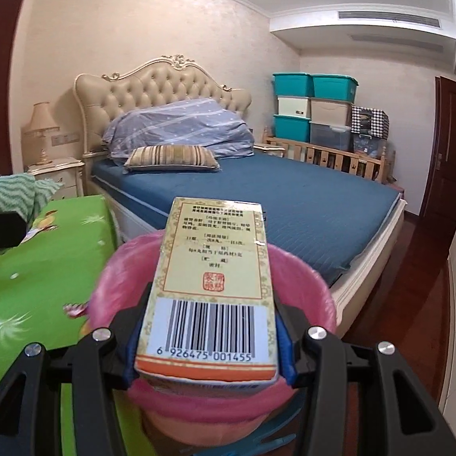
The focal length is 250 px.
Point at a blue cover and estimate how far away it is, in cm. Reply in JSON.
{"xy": [324, 216], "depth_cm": 86.2}
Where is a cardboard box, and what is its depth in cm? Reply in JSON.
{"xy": [209, 330], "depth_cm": 8.3}
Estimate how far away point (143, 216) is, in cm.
116.6
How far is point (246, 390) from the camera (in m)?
0.075
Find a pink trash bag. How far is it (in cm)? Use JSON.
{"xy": [222, 420], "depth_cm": 13.7}
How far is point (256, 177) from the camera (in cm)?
133.7
